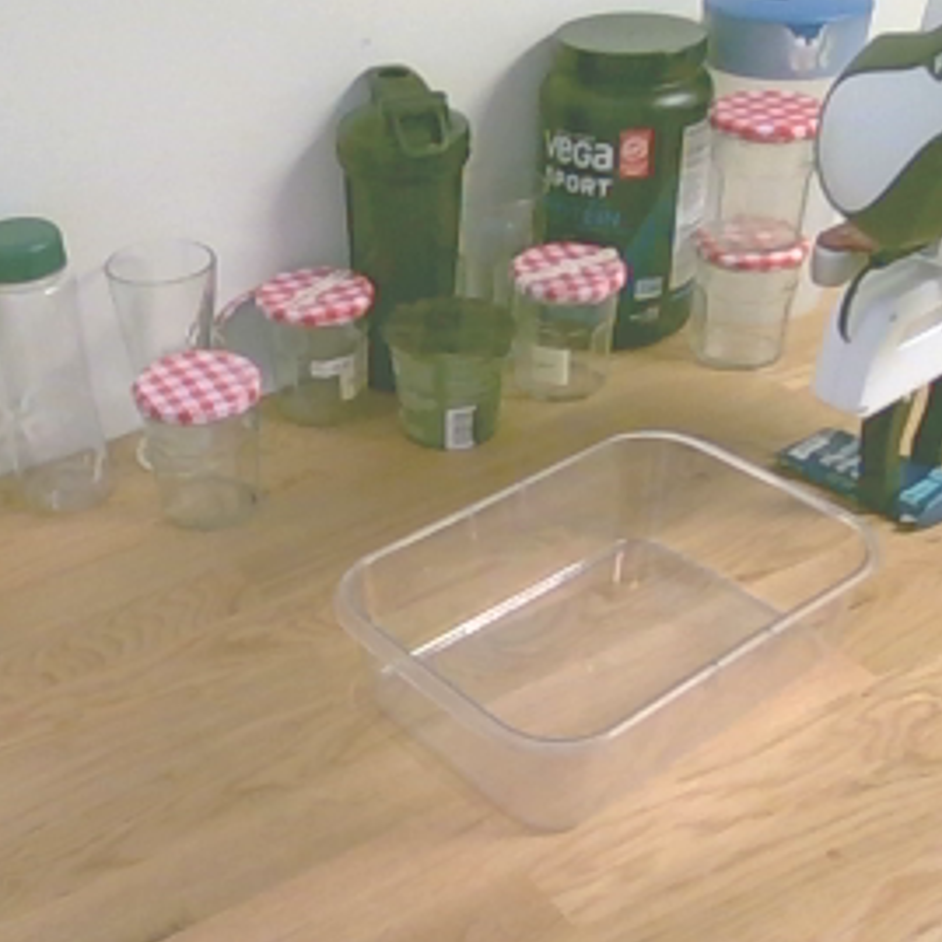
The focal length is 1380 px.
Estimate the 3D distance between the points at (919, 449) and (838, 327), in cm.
18.4
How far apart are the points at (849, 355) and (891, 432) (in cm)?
9.2
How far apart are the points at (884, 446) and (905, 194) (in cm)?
25.1
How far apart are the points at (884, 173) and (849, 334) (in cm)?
14.6
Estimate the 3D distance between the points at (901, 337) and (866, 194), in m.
0.155
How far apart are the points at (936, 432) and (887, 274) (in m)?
0.168
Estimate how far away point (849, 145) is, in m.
0.643
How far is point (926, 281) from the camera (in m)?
0.757
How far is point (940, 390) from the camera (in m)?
0.865
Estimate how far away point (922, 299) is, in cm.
76.0
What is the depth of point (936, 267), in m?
0.766
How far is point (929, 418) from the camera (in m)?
0.880
